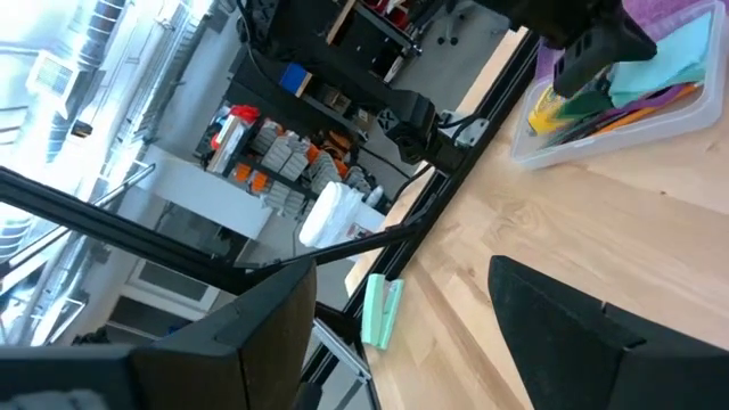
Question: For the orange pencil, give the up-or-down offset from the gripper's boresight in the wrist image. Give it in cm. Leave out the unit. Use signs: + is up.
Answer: +3.9

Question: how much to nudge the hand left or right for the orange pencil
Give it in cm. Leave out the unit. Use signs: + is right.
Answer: +28.7

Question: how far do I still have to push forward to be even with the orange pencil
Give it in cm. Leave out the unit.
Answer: 25.8

